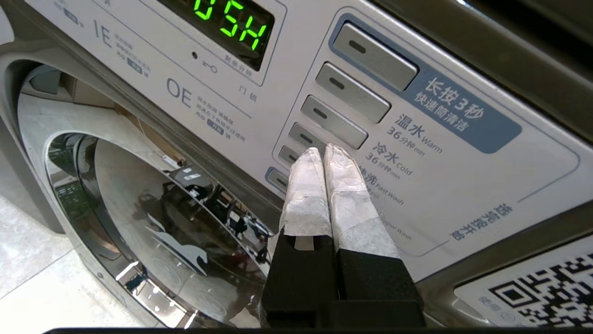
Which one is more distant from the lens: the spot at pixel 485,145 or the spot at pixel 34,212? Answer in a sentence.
Of the spot at pixel 485,145 and the spot at pixel 34,212, the more remote from the camera is the spot at pixel 34,212.
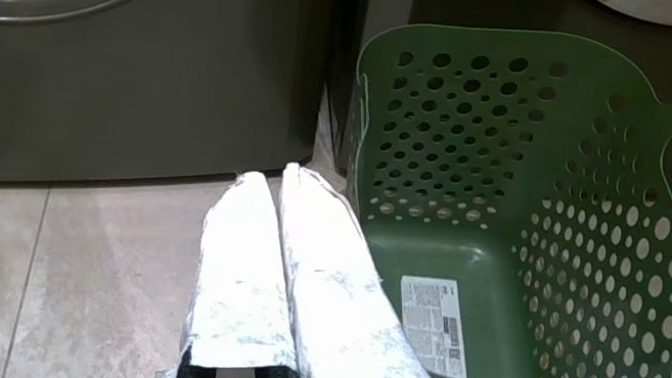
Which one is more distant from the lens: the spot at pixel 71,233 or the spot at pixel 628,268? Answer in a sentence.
Of the spot at pixel 71,233 and the spot at pixel 628,268, the more remote from the camera is the spot at pixel 71,233.
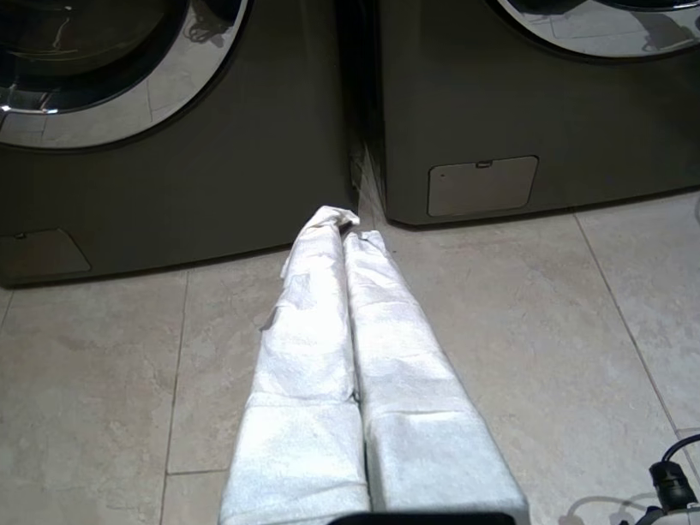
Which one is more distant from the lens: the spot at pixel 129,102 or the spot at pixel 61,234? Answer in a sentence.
Of the spot at pixel 129,102 and the spot at pixel 61,234, the more remote from the camera is the spot at pixel 61,234.
